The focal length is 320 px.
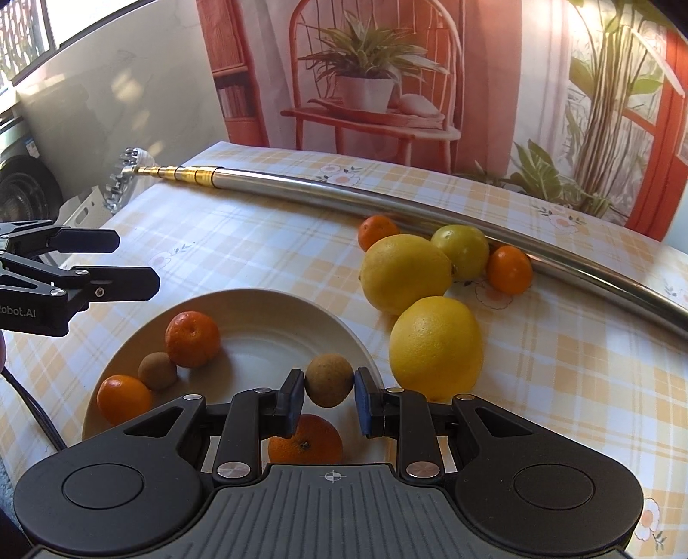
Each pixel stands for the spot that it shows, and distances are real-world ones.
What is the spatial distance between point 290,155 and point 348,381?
0.41 meters

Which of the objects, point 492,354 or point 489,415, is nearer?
point 489,415

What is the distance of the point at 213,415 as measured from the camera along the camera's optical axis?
0.08 meters

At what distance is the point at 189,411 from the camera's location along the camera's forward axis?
7.8 centimetres

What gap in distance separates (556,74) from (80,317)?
778 mm

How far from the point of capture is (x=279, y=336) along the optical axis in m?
0.21

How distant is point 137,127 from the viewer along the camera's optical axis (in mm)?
969

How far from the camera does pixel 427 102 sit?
54.3 centimetres

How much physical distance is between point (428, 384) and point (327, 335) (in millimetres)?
71

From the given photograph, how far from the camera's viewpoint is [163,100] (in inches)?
36.64

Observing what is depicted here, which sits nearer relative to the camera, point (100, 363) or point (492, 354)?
point (492, 354)

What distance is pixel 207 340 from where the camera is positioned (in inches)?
7.68

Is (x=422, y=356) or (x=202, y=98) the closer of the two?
(x=422, y=356)

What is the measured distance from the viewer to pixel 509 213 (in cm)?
29.9

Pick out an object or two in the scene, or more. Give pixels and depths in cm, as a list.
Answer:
- small brown fruit (158, 370): 18.9 cm
- round brown fruit (329, 380): 13.4 cm
- long metal telescopic pole (366, 203): 28.5 cm
- cream plate (275, 302): 21.5 cm
- yellow-green fruit (463, 252): 21.2 cm
- mandarin (193, 339): 19.0 cm

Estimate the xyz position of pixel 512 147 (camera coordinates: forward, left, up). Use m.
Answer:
(0.506, -0.360, 0.301)

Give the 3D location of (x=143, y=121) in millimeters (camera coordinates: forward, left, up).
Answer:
(963, 734, 708)

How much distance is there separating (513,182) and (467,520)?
68.8 cm
